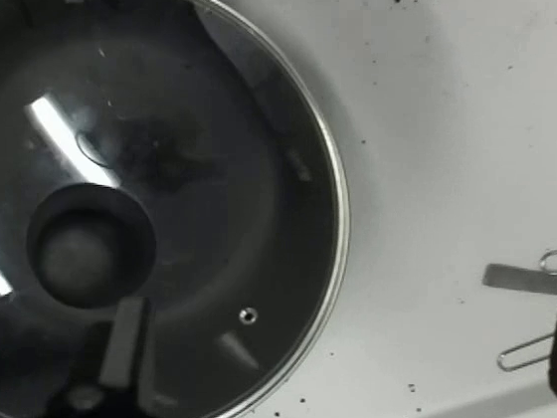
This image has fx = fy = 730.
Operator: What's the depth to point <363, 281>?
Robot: Around 48.4 centimetres.
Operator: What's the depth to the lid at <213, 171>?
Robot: Around 44.8 centimetres.
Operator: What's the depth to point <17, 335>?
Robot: Around 46.1 centimetres.
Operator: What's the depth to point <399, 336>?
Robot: Around 49.2 centimetres.
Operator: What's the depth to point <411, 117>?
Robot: Around 46.8 centimetres.
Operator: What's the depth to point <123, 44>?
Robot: Around 42.2 centimetres.
